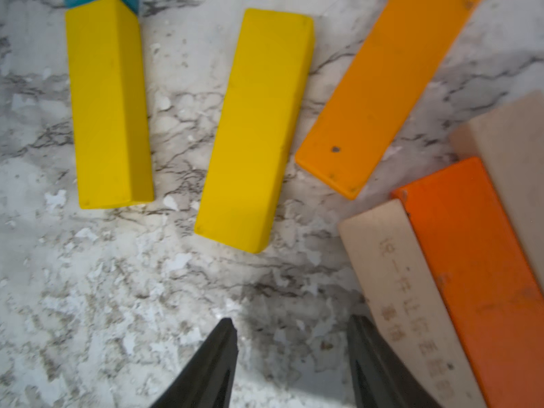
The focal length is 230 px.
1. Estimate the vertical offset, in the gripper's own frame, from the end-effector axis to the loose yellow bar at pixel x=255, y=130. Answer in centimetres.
7.0 up
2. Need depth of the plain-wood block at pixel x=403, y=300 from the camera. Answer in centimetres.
8.2
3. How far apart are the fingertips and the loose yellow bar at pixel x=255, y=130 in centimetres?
8.0
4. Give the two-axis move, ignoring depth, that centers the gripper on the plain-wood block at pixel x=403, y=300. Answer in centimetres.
4.1 to the right / 2.2 up
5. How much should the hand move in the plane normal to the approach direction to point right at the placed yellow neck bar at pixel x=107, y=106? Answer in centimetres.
8.4 to the left / 7.8 up
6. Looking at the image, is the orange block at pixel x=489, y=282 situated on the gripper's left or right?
right
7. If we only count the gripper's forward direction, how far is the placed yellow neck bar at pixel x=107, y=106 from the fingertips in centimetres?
5.0
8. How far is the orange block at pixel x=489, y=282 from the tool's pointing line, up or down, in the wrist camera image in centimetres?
3.0 up
